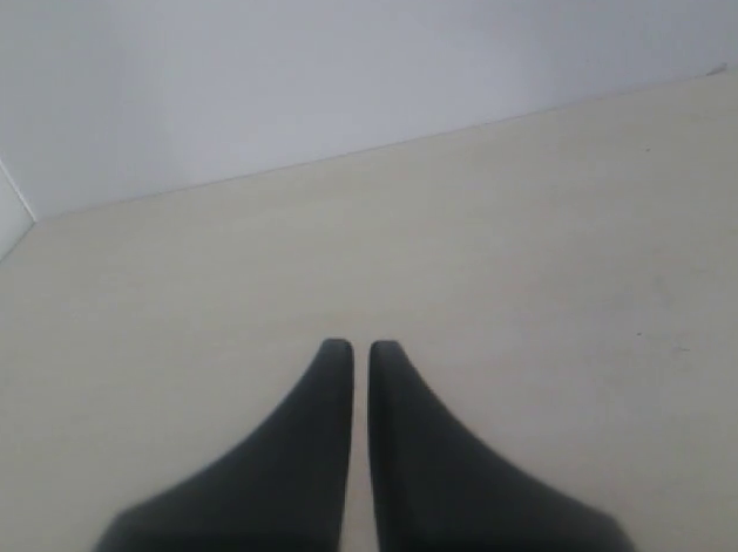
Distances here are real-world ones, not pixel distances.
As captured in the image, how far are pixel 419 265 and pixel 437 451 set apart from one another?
0.39 meters

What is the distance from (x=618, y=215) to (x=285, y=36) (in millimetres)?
360

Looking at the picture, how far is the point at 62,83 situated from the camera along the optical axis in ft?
1.94

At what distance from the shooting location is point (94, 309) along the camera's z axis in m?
0.52

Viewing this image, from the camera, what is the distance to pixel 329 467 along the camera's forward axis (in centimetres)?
7.2

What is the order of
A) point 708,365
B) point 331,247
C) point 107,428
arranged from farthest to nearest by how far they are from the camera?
point 331,247 > point 107,428 > point 708,365

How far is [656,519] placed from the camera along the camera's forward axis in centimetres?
26.2

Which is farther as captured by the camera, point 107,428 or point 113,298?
point 113,298

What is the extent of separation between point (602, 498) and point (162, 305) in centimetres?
36.9

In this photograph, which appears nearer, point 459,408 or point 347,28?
point 459,408

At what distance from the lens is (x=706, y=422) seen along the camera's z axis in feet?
0.96

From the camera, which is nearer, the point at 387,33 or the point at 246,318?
the point at 246,318

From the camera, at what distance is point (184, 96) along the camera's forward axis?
605mm

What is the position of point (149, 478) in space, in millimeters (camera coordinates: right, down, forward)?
(-129, 119, 348)

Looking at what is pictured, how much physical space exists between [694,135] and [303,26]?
0.38 metres

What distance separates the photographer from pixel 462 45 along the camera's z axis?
1.940ft

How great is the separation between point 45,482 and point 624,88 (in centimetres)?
64.7

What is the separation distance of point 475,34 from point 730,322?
38.2cm

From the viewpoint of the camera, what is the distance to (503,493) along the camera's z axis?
63 mm

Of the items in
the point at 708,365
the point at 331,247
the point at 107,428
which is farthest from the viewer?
the point at 331,247

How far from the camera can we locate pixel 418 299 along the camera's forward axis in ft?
1.39

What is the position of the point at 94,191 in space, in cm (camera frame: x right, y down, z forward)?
(-31.9, -9.8, 67.2)

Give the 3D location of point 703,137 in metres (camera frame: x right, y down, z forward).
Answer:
(0.297, -0.123, 0.513)
